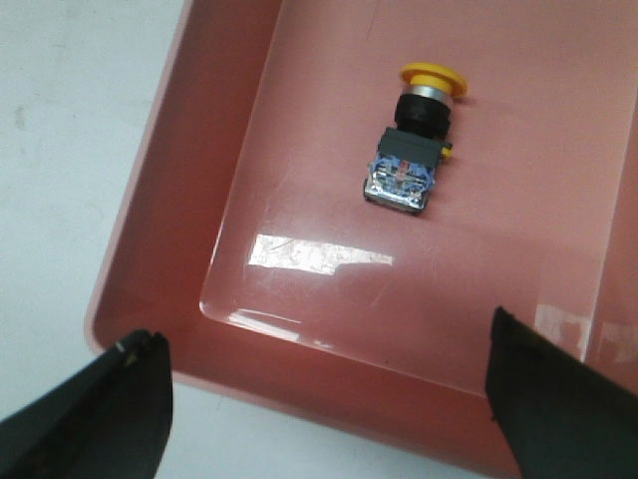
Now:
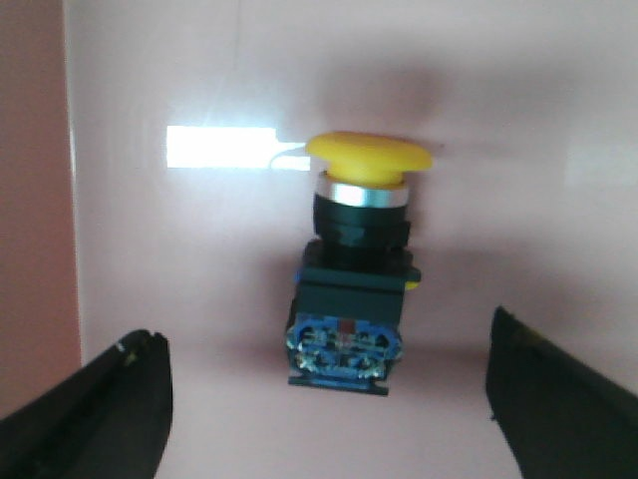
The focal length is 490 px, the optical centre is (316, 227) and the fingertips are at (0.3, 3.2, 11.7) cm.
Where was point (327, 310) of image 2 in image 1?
[395, 154]
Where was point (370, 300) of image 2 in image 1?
[421, 151]
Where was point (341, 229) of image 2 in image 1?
[412, 109]
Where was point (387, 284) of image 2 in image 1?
[432, 145]
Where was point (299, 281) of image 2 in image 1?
[382, 136]
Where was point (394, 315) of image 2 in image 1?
[433, 163]
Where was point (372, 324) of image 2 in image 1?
[419, 166]
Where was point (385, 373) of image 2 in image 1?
[420, 200]
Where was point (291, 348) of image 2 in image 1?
[369, 174]
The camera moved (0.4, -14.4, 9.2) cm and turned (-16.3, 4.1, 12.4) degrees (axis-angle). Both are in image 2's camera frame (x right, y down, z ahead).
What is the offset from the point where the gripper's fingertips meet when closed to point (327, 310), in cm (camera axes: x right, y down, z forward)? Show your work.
Match in image 1: (395, 154)
Lens distortion: small
With the camera's turn undone = (395, 154) rotated by (16.3, -4.1, -12.4) degrees = (330, -10)
Disparity in y = -10 - 310 = -320 px
Pixels from centre = -10 - 227 = -237 px
Depth = (focal length * move down - pixels from centre * move ahead) / disparity = (490 * (-14.4) - (-237) * 9.2) / (-320) = (-7056 - (-2180.4)) / (-320) = -4875.6 / (-320) = 15.2 cm
Right of the camera = (x - centre x) * depth / focal length = (327 - 316) * 15.2 / 490 = 0.3 cm
Down from the camera = (y - centre y) * depth / focal length = (310 - 227) * 15.2 / 490 = 2.6 cm
From the fingertips = (right, down, depth) - fingertips = (0.3, 2.6, 15.2) - (0.3, 3.2, 11.7) = (0.0, -0.6, 3.5) cm
Between the fingers? no
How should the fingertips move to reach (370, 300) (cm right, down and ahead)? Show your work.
Match in image 1: (421, 151)
Lens distortion: small
With the camera's turn undone = (421, 151) rotated by (16.3, -4.1, -12.4) degrees = (357, -19)
Disparity in y = -19 - 300 = -319 px
Pixels from centre = -19 - 227 = -246 px
Depth = (focal length * move down - pixels from centre * move ahead) / disparity = (490 * (-14.4) - (-246) * 9.2) / (-319) = (-7056 - (-2263.2)) / (-319) = -4792.8 / (-319) = 15.0 cm
Right of the camera = (x - centre x) * depth / focal length = (370 - 316) * 15.0 / 490 = 1.7 cm
Down from the camera = (y - centre y) * depth / focal length = (300 - 227) * 15.0 / 490 = 2.2 cm
From the fingertips = (right, down, depth) - fingertips = (1.7, 2.2, 15.0) - (0.3, 3.2, 11.7) = (1.4, -1.0, 3.3) cm
Between the fingers? no
